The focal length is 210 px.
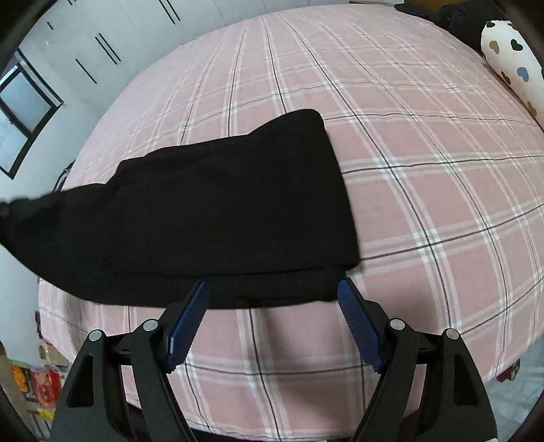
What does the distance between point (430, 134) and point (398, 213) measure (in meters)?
0.128

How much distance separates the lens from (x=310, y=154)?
0.201m

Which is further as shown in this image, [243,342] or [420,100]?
[420,100]

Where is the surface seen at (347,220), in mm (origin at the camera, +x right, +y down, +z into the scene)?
(62, -7, 168)

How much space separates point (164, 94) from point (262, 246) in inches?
21.11

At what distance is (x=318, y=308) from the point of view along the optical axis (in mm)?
149

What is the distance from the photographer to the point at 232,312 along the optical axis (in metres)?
0.165

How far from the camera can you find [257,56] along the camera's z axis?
0.374 m

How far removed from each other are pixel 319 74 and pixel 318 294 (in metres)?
0.331

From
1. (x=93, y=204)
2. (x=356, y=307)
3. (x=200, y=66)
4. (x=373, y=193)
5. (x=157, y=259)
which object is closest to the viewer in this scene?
(x=356, y=307)

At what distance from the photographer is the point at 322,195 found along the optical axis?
18.1 cm

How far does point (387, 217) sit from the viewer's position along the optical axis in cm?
16.1

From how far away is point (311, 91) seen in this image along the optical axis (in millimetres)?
257

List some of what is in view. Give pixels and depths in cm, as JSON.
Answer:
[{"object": "black pants", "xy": [218, 211], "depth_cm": 20.4}, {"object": "pink plaid bed", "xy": [425, 163], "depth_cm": 16.8}]

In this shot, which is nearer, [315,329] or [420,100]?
[315,329]

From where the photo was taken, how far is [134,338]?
6.5 cm

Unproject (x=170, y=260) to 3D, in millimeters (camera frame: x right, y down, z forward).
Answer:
(-106, 33, 199)

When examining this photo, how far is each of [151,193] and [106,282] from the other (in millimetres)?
139
